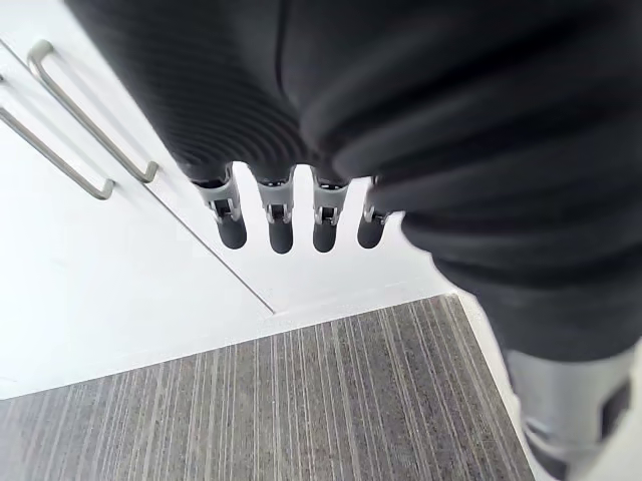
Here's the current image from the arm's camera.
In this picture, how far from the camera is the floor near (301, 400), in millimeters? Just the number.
601
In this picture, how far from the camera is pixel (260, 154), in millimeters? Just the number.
83
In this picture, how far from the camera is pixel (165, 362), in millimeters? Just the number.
743
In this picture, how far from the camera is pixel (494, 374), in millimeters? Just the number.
521
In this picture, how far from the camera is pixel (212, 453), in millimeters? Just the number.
604
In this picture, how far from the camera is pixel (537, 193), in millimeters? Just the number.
62
